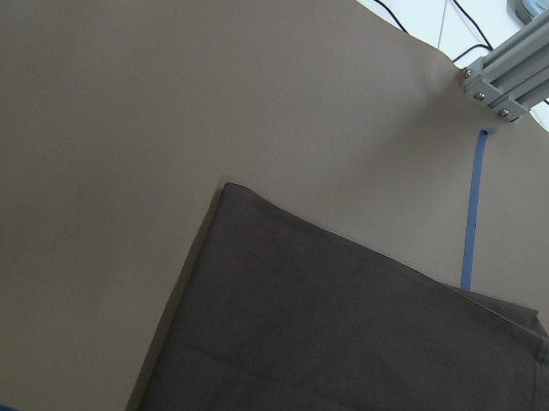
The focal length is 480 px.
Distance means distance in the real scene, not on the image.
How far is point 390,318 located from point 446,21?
52.0 cm

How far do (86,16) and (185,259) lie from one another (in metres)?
0.175

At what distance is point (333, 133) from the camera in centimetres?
37.5

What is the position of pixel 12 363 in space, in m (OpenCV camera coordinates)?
(-0.127, 0.077, 0.235)

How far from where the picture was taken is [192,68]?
34.0 cm

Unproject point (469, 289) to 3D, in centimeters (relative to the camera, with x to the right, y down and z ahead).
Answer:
(15.5, 6.7, 37.8)

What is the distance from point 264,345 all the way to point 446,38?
55.7 centimetres

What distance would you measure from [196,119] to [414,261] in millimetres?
193

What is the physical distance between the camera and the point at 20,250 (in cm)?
25.4

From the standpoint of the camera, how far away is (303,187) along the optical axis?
1.130 feet

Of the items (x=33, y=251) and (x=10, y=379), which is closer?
(x=10, y=379)

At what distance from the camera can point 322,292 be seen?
320mm

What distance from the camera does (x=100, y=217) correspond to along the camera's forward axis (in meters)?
0.277

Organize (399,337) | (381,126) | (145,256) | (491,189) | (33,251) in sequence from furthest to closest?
1. (491,189)
2. (381,126)
3. (399,337)
4. (145,256)
5. (33,251)

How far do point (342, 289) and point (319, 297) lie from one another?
0.020 metres

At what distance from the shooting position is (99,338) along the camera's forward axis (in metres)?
0.254

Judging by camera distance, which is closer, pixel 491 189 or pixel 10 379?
pixel 10 379

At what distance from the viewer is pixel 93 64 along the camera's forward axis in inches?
12.16

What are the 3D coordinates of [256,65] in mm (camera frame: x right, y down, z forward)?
(-14, -107, 366)

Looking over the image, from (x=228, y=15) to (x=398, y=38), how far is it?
0.172m

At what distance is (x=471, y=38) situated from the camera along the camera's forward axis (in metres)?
0.697

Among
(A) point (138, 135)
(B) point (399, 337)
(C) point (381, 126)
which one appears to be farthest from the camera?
(C) point (381, 126)

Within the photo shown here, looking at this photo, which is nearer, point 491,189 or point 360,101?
point 360,101
